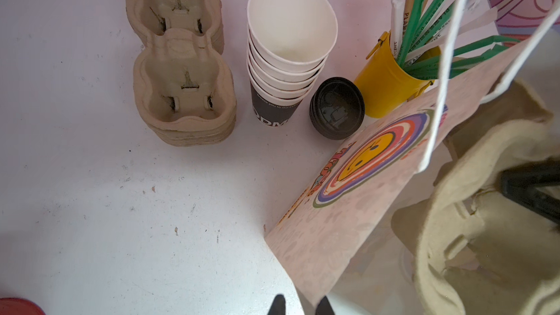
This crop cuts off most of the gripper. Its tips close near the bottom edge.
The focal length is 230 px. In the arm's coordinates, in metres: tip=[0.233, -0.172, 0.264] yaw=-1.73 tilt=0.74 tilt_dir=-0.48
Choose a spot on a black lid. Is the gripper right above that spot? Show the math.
Black lid: pixel (336, 107)
Going straight down, the gripper lands at: (296, 306)
Gap right in the picture: about 0.131 m
Gap up in the picture: about 0.232 m
Picture right, in the arm's axes = (cos(yaw), sin(yaw)) = (cos(-1.73), sin(-1.73)) = (-0.159, -0.987)
Picture up, in the arm's axes = (-sin(yaw), cos(yaw)) = (0.987, -0.159)
Move = gap right * picture right + gap up * picture up = 0.131 * (-0.159, -0.987) + 0.232 * (0.987, -0.159) = (0.208, -0.166) m
New position = tip + move = (0.233, -0.172) + (0.208, -0.166) = (0.441, -0.338) m
Distance to move = sqrt(0.208^2 + (-0.166)^2) = 0.266 m
Lined up (within 0.02 m)? 0.266 >= 0.02, so no
